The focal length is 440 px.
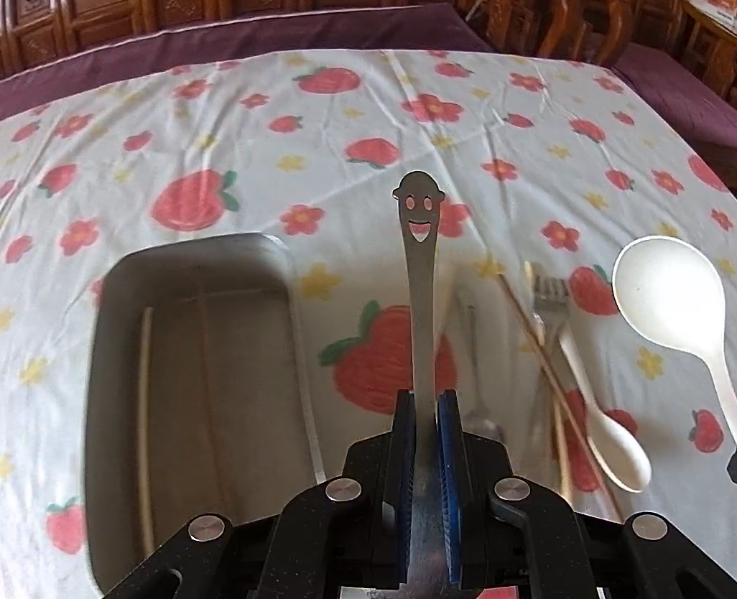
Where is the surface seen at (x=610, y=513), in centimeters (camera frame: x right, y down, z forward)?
(14.0, 13.0, 21.3)

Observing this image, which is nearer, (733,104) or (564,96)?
(564,96)

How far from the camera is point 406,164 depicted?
1.299ft

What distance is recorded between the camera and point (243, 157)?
0.397 meters

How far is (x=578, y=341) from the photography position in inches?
11.31

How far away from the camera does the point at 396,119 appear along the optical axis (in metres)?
0.444

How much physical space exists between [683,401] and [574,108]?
1.361ft

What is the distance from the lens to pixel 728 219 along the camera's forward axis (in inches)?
15.33

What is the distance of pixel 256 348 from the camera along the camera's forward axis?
0.278 metres

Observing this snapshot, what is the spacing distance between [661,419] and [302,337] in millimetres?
254

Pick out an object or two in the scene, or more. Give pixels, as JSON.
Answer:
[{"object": "steel spoon", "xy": [420, 265]}]

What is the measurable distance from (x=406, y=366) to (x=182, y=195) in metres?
0.251

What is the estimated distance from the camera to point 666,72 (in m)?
0.912

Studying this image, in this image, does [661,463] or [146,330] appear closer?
[661,463]

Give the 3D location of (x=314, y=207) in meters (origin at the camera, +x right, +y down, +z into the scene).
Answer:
(-0.045, -0.075, 0.357)

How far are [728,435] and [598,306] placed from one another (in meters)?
0.150

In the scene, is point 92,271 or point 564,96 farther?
point 564,96

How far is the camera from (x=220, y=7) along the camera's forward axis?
3.134ft
